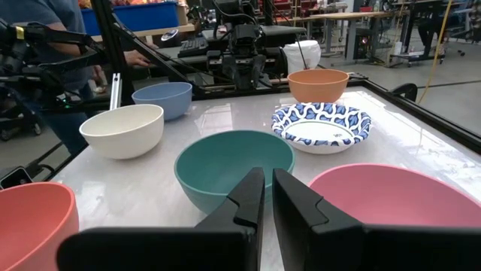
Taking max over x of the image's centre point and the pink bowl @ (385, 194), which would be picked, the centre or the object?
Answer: the object
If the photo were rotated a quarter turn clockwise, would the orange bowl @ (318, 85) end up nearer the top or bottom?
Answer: bottom
